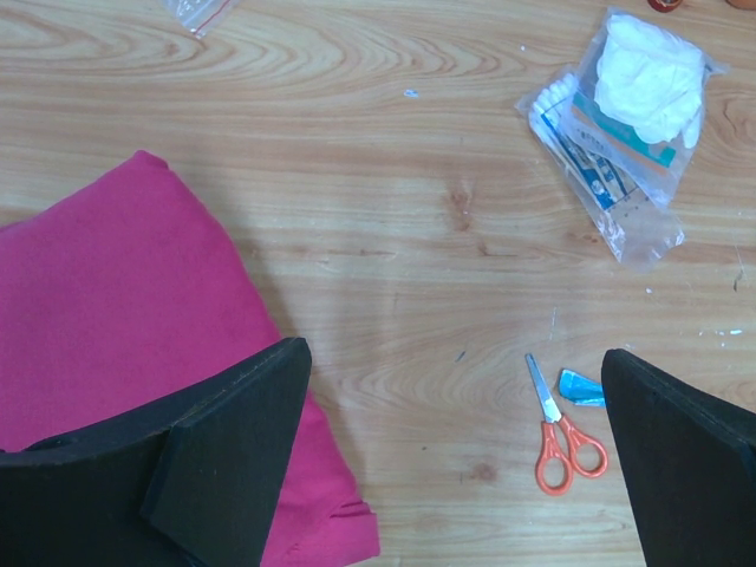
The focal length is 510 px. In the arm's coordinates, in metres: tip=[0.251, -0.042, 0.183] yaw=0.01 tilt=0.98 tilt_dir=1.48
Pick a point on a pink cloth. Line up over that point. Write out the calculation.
Pink cloth: pixel (103, 301)
Where the gripper would land: (418, 345)
Error right in the picture ≈ -0.158 m
Error up in the picture ≈ 0.020 m
Picture right, in the arm's axes = (cos(yaw), sin(yaw)) = (cos(0.01), sin(0.01)) = (1.000, 0.010)
Picture up, in the arm's axes = (-sin(yaw), cos(yaw)) = (-0.010, 1.000)
Move = error right × picture right + error up × picture up = -0.158 × (1.000, 0.010) + 0.020 × (-0.010, 1.000) = (-0.158, 0.018) m
New position = tip + move = (0.251, -0.042) + (-0.158, 0.018) = (0.093, -0.024) m
Distance to move = √((-0.158)² + 0.018²) = 0.159 m
Lined up before moving (within 0.02 m)? 0.159 ≥ 0.02, so no
